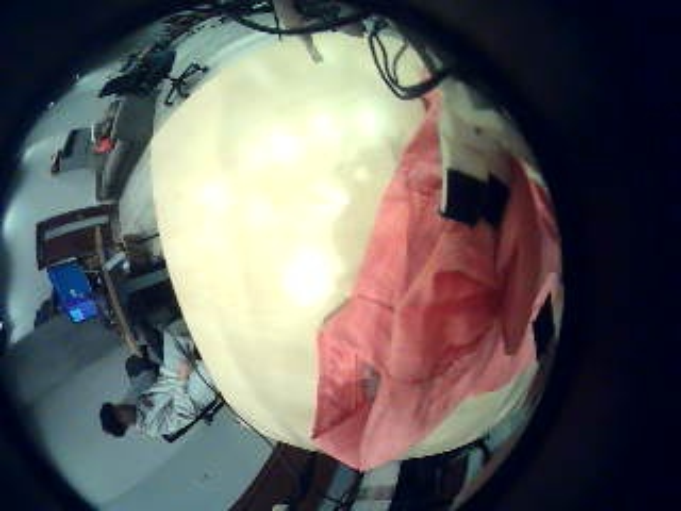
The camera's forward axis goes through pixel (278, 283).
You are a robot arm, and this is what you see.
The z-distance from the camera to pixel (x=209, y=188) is 16.2 cm.
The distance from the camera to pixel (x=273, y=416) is 26.8 cm.
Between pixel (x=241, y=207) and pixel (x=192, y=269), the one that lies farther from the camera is pixel (x=192, y=269).
